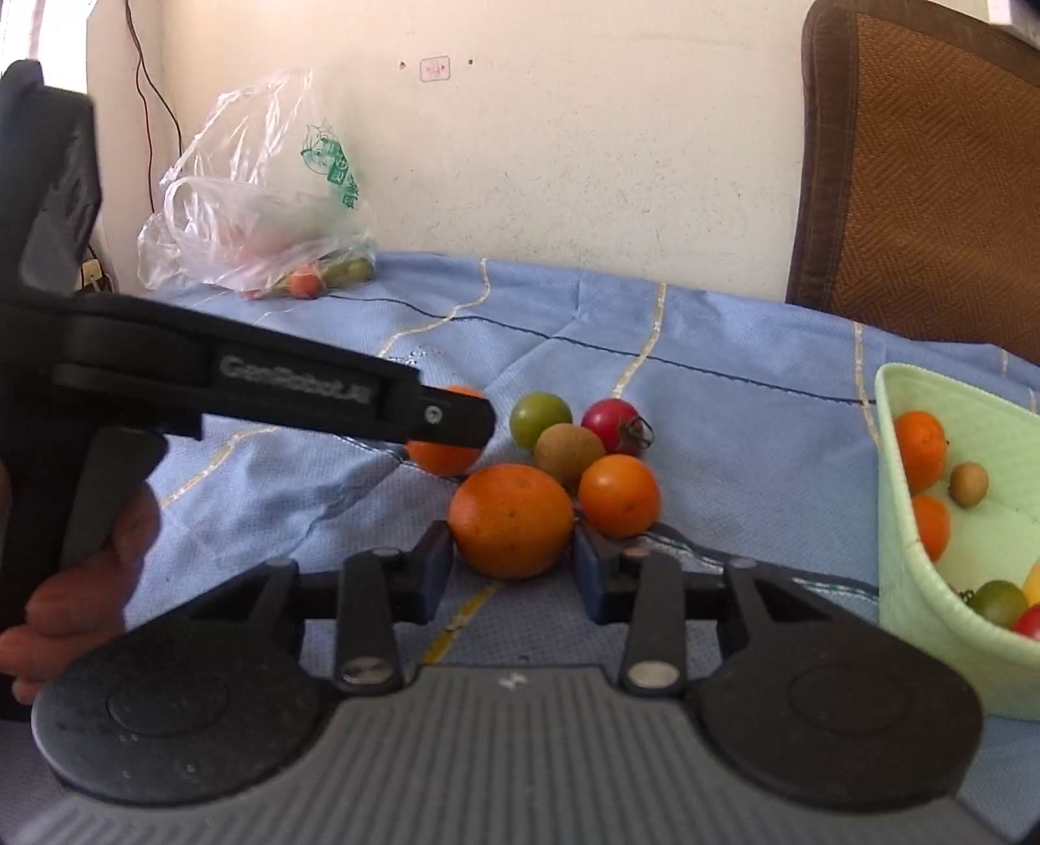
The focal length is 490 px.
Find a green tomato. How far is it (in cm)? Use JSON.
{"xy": [540, 415], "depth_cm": 20.7}
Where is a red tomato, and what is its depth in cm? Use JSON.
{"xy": [615, 421], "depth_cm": 19.9}
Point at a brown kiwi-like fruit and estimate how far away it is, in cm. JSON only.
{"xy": [566, 450], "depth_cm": 18.5}
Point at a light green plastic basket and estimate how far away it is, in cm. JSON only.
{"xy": [892, 584], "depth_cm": 11.5}
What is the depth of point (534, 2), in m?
0.287
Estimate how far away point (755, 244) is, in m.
0.323
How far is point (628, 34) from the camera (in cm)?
27.5
